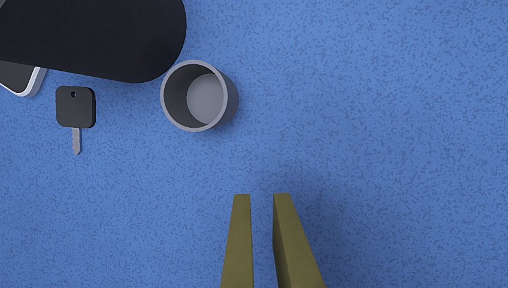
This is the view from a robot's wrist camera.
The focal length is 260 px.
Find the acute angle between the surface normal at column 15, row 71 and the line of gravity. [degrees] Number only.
0
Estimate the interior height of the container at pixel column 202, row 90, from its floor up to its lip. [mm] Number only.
27
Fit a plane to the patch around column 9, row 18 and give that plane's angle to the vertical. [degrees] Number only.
0
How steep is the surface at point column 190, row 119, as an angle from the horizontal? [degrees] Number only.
88
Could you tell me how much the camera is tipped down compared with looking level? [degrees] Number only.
79
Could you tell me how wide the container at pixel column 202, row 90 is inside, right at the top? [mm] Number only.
31
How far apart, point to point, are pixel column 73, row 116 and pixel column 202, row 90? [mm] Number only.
92
